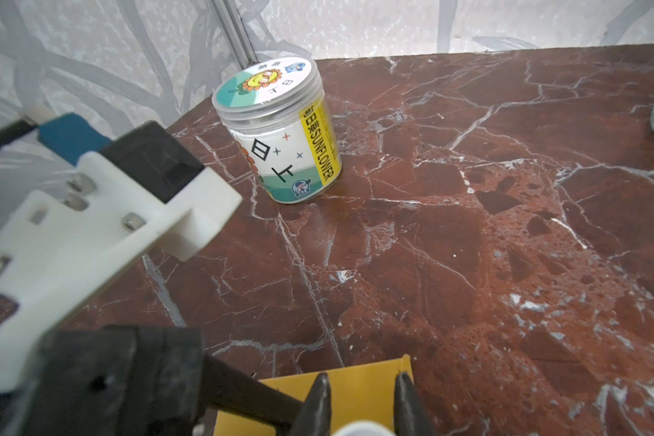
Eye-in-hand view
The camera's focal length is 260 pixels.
> I'm wondering whether the jar at <269, 102> is less wide than 50 mm.
No.
> The jar at <269, 102> — depth?
176 mm.
